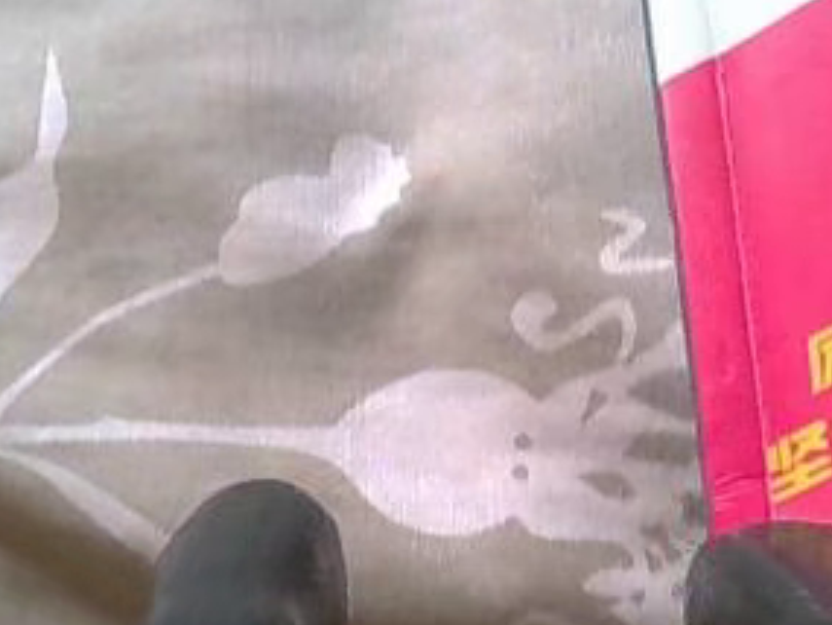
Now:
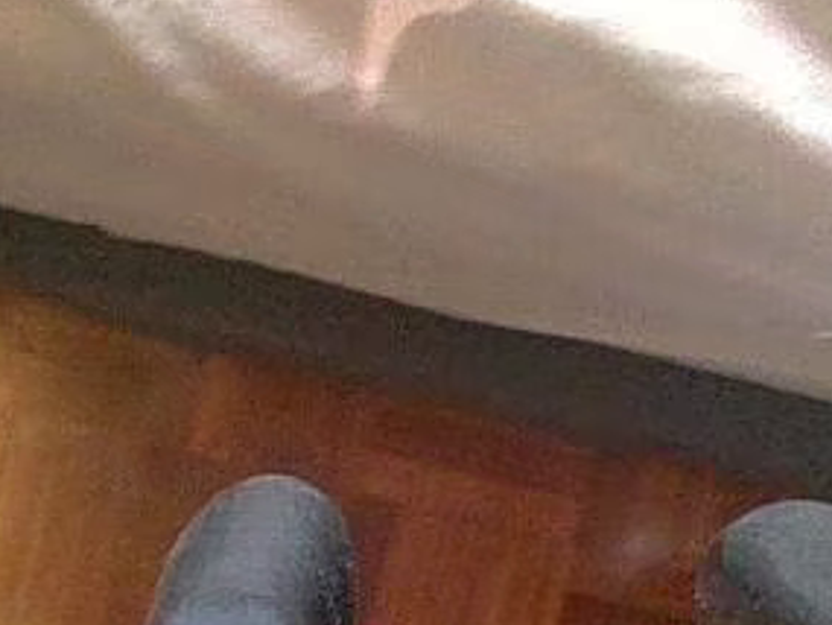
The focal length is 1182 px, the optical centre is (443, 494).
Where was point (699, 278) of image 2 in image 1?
out of view
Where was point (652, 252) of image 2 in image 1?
out of view
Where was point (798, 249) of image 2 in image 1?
out of view
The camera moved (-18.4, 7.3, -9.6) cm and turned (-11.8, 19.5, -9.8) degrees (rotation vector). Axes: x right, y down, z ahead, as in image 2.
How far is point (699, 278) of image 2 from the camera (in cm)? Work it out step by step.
Same point in image 1: out of view, so can't triangulate
Depth by eye ≈ 28.5 cm
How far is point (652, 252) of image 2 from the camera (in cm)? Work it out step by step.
Same point in image 1: out of view, so can't triangulate
Depth by eye ≈ 27.9 cm
